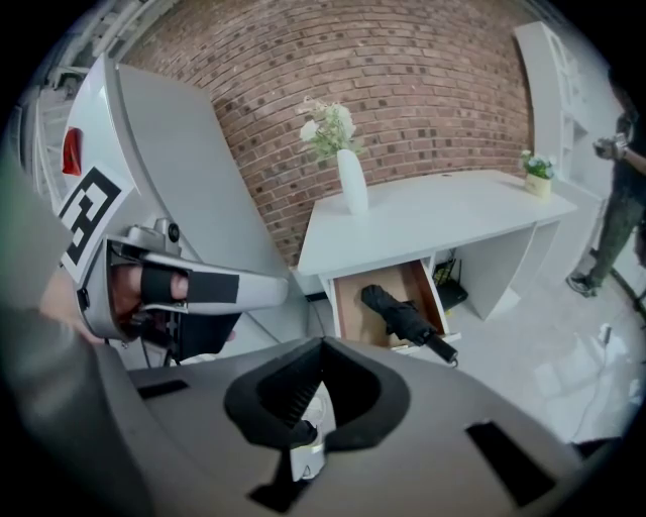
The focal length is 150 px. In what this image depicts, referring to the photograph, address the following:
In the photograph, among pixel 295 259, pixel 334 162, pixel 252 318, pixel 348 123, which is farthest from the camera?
pixel 295 259

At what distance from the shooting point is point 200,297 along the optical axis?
7.2 cm

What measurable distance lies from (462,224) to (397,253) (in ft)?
0.69

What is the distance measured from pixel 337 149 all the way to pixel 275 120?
0.46 m

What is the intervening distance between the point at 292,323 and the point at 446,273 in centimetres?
112.8

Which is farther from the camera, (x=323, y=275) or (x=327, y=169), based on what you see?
(x=327, y=169)

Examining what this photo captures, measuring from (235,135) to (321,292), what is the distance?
45.18 inches

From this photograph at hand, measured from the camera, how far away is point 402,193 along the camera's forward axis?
21.86 inches

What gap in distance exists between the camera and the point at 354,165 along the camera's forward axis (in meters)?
0.40

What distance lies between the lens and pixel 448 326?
2.380 feet

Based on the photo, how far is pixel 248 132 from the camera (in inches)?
22.91

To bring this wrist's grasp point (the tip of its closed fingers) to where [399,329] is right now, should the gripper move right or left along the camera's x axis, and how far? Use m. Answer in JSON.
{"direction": "right", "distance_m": 0.182}

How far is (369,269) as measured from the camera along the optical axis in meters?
0.40

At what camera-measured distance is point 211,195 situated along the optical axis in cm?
43.9

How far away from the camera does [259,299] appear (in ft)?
0.34

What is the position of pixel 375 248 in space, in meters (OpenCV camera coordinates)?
(0.113, -0.021, 0.325)

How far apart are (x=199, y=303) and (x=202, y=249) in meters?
0.41

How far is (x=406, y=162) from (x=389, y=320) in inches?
31.53

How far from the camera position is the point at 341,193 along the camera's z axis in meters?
0.78

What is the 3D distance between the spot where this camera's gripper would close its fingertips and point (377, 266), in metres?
0.32

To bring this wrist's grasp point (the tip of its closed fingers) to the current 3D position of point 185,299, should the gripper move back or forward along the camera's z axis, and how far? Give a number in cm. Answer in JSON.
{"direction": "back", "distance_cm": 3.5}

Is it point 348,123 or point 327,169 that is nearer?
point 348,123

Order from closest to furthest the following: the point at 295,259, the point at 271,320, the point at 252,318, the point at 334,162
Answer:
the point at 252,318
the point at 271,320
the point at 334,162
the point at 295,259

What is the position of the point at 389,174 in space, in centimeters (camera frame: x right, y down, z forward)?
(34.8, -45.4, 72.4)

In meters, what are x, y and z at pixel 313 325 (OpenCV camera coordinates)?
(-0.079, 0.485, 1.046)

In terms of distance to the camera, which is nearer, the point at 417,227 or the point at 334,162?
the point at 417,227

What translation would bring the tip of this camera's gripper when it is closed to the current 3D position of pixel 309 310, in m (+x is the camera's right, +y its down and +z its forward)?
(-0.111, 0.356, 1.053)
